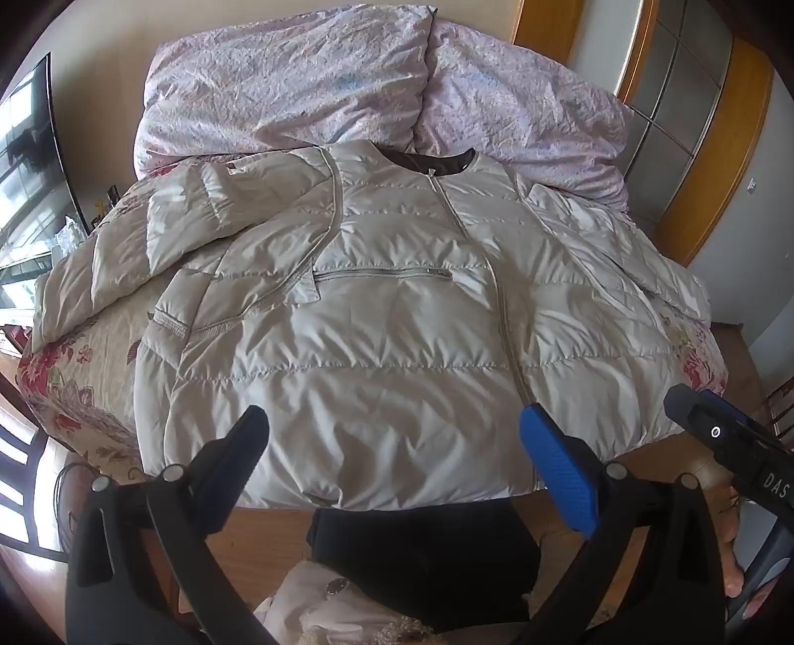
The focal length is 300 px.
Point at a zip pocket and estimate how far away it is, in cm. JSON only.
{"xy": [367, 272], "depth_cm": 24.6}
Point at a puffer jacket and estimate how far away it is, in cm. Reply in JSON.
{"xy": [392, 312], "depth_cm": 22.3}
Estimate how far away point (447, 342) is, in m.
0.205
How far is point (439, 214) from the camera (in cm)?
32.9
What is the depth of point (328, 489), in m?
0.141
